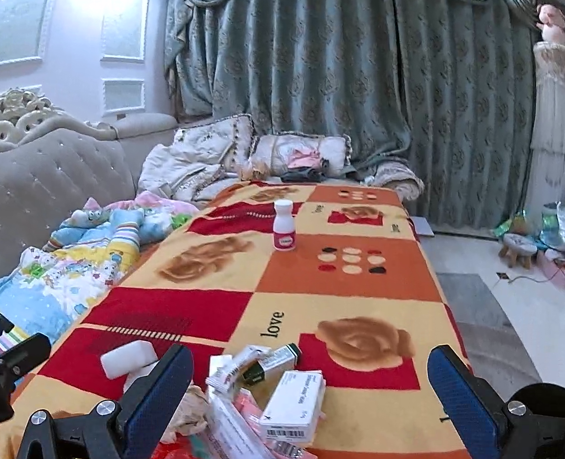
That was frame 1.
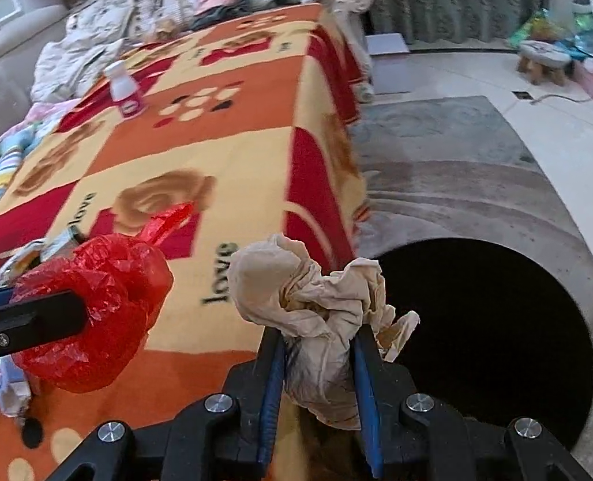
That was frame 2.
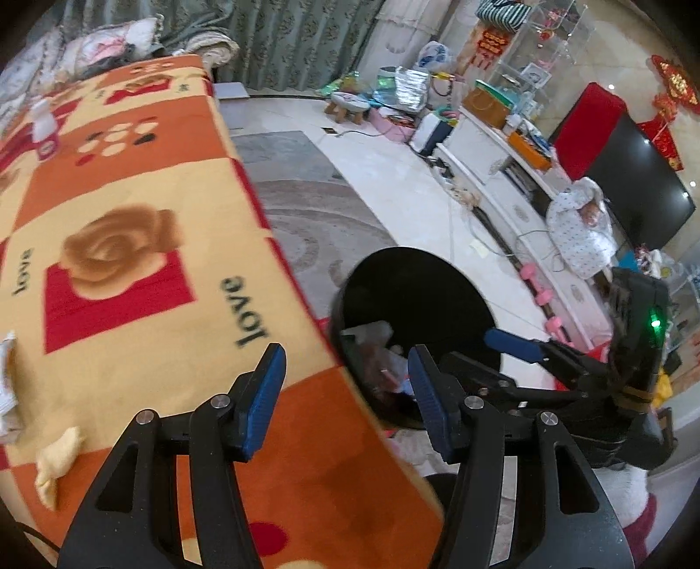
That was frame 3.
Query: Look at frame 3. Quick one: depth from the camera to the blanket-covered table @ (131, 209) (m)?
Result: 0.2 m
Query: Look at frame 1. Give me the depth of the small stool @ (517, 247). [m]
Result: 1.3 m
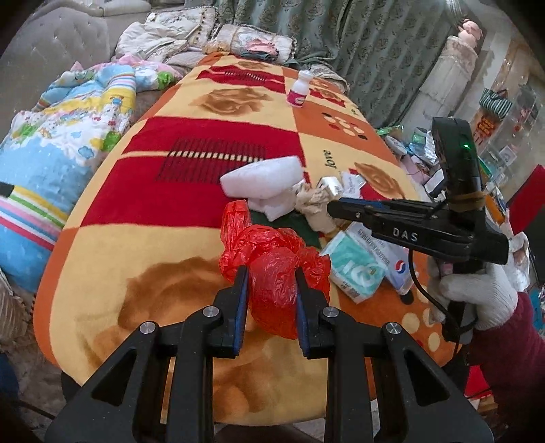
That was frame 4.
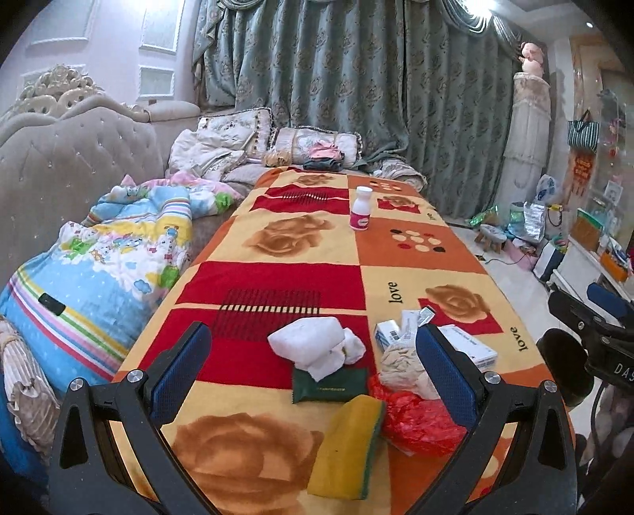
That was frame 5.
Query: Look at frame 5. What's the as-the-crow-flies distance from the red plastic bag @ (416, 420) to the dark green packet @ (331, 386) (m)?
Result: 0.1 m
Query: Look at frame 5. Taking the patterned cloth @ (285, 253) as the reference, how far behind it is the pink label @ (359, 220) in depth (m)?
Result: 0.1 m
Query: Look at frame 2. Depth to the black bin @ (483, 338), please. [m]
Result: 0.3 m
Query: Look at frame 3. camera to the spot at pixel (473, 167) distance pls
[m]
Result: 1.4 m
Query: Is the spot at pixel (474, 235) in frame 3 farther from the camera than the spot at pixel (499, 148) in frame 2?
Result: yes
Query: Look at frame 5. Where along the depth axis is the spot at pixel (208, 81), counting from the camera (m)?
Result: 1.6 m
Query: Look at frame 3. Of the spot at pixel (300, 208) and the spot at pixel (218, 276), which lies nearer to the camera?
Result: the spot at pixel (218, 276)
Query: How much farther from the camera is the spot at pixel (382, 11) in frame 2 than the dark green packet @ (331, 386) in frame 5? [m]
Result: 1.4 m
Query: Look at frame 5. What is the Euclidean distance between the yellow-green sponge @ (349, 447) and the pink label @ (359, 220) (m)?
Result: 0.5 m
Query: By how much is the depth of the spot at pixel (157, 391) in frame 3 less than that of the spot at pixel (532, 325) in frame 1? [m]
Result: 0.7 m
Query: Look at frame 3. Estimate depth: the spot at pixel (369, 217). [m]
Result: 1.1 m
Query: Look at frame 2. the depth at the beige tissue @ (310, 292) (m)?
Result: 0.1 m
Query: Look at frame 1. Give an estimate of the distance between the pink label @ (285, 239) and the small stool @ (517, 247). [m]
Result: 1.7 m
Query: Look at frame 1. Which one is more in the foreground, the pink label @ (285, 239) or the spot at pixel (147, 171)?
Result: the pink label @ (285, 239)
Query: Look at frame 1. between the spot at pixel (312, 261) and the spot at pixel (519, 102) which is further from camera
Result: the spot at pixel (519, 102)
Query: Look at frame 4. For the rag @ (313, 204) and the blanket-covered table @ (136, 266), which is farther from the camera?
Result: the rag
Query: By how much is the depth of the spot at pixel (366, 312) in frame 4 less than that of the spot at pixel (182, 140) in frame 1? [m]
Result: 1.8 m
